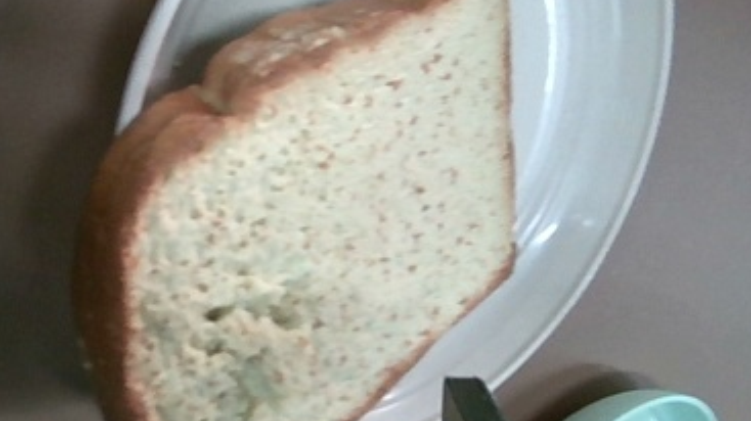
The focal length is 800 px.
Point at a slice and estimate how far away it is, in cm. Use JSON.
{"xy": [297, 219], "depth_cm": 18.2}
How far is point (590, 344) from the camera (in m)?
0.356
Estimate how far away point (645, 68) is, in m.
0.274
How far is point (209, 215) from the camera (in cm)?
16.5
